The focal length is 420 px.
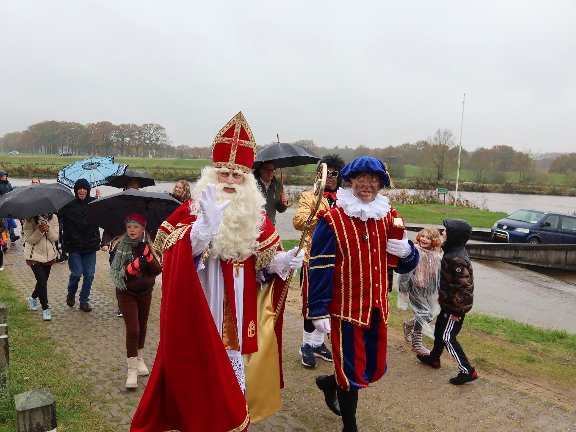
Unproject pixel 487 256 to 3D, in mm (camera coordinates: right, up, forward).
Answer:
(6691, -1369, 13961)

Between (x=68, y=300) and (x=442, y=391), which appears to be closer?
(x=442, y=391)

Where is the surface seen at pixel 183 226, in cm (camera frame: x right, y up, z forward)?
(-72, -7, 286)

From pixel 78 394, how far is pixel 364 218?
321cm

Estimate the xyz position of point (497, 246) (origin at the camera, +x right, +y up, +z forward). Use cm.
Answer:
(702, -101, 1393)

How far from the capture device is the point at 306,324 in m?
4.84

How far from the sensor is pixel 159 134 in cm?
6800

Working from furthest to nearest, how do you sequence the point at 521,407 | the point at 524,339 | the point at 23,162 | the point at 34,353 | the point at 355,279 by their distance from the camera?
the point at 23,162, the point at 524,339, the point at 34,353, the point at 521,407, the point at 355,279

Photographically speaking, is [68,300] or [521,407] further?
[68,300]

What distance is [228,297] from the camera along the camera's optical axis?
289 centimetres

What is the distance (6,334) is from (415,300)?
14.5ft

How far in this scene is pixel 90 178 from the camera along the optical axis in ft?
25.5

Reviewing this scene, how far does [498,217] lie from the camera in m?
25.0

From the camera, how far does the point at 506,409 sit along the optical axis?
4.09 metres

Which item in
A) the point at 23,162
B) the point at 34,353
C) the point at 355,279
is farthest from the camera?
the point at 23,162

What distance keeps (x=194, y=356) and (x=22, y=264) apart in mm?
9007

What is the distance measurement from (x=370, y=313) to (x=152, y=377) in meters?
1.61

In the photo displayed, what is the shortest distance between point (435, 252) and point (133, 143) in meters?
68.5

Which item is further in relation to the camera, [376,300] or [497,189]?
[497,189]

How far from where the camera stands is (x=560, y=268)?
14109 mm

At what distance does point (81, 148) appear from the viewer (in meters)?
76.8

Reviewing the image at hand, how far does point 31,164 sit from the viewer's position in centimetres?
3978

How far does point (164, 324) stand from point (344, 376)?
4.48 ft
